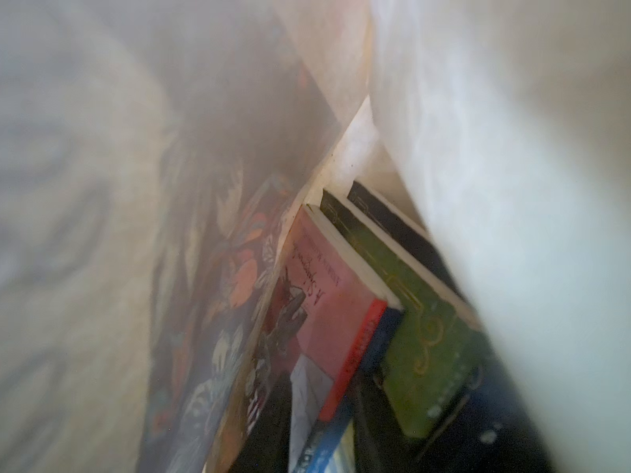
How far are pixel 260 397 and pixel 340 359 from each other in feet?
0.201

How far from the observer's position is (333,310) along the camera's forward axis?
4.23 inches

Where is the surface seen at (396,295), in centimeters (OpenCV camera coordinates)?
(3.1, 2.1, 10.2)

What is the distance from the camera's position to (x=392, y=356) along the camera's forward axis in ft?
0.320

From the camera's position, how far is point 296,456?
0.101 metres

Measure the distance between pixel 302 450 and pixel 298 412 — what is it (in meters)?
0.012

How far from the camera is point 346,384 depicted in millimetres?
98

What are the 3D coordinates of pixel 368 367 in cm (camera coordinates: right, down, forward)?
(2.0, 4.6, 9.9)

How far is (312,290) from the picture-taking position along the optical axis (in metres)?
0.123

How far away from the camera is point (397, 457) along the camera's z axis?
2.41 inches

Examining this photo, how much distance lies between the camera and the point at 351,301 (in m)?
0.100

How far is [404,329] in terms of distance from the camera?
0.096 metres

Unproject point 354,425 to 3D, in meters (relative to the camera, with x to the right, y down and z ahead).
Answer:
(0.012, 0.053, 0.081)

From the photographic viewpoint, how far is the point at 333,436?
102 mm
